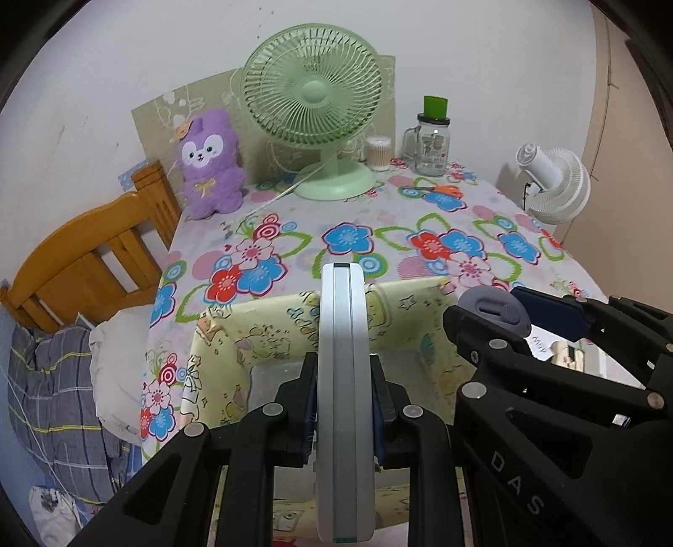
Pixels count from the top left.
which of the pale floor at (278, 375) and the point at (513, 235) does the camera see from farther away the point at (513, 235)
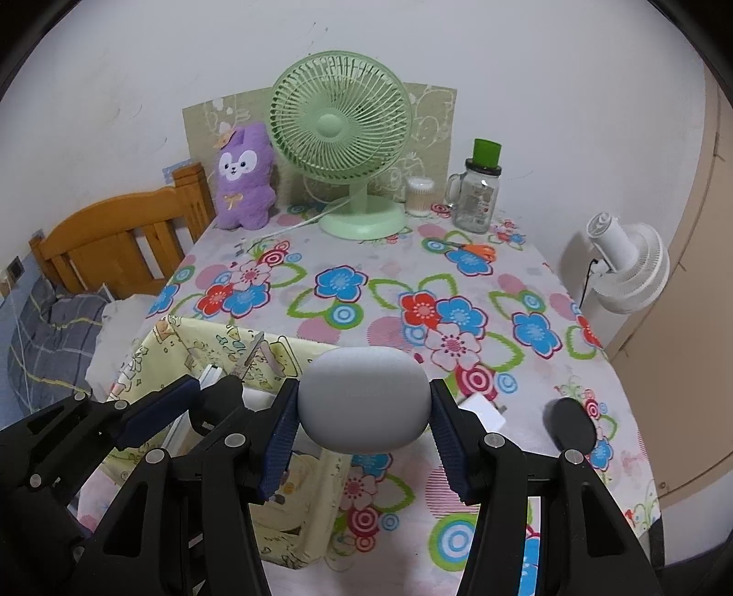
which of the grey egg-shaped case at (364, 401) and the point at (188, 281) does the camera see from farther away the point at (188, 281)
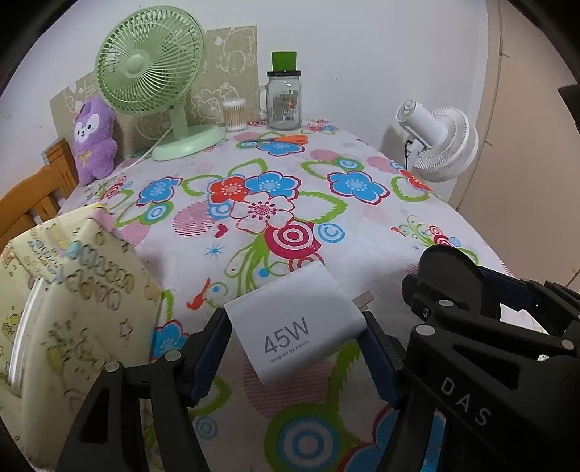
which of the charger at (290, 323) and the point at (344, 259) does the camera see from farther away the point at (344, 259)
